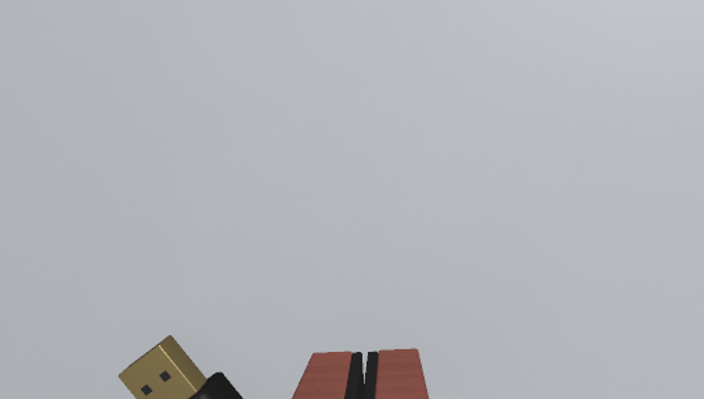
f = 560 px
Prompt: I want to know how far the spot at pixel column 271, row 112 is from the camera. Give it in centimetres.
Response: Roughly 10.6 cm

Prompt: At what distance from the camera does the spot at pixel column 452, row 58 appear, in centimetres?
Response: Roughly 9.6 cm

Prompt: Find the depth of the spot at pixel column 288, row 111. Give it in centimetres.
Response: Roughly 10.5 cm

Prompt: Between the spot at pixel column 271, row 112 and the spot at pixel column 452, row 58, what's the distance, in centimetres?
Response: Roughly 3.5 cm

